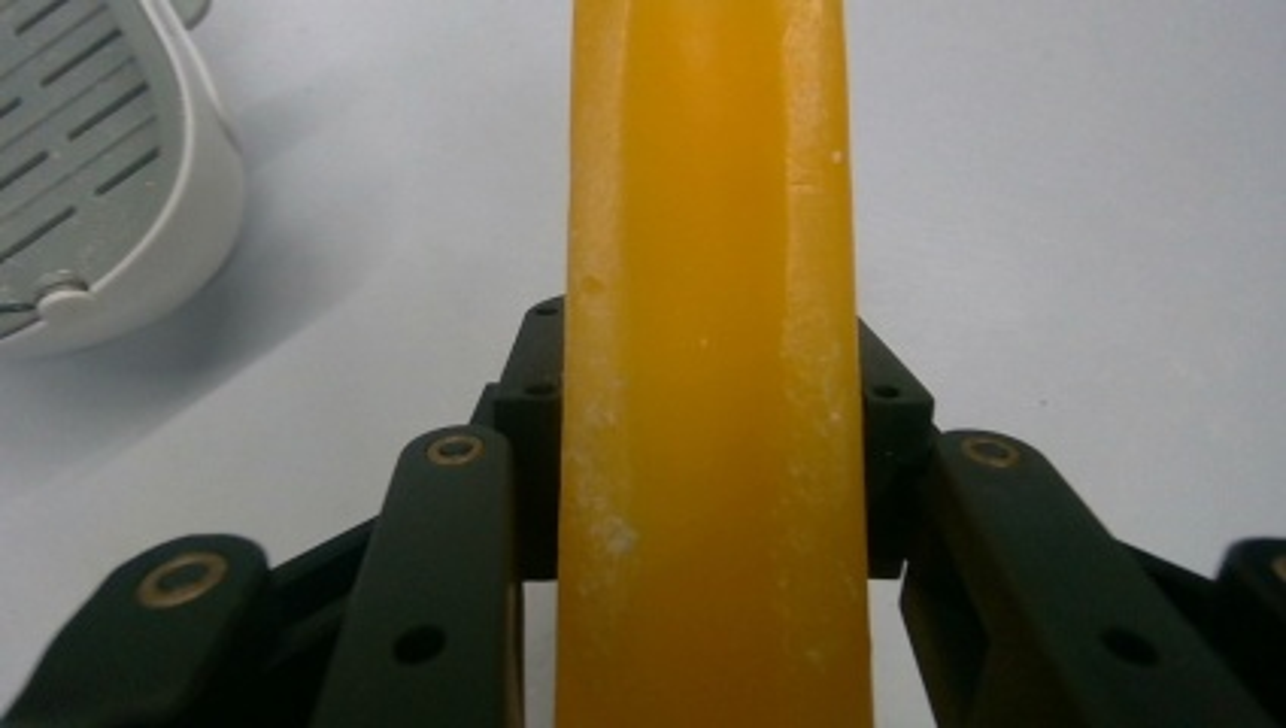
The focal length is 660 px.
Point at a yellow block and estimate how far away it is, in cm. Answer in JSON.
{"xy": [711, 559], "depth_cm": 7.0}
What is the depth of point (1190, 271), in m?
0.220
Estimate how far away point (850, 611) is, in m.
0.069
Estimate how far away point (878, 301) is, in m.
0.205
